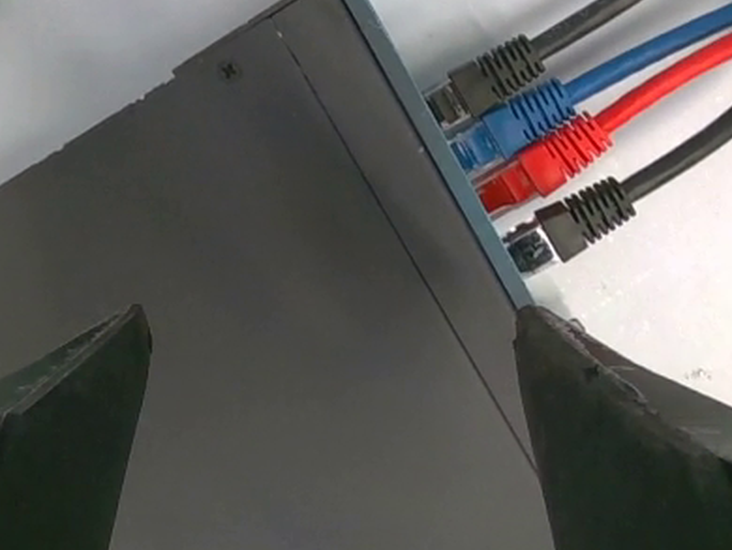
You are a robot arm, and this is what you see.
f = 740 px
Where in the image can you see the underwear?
No underwear visible.
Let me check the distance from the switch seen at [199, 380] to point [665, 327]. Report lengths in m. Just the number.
0.141
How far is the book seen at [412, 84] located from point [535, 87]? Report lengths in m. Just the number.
Not in the image.
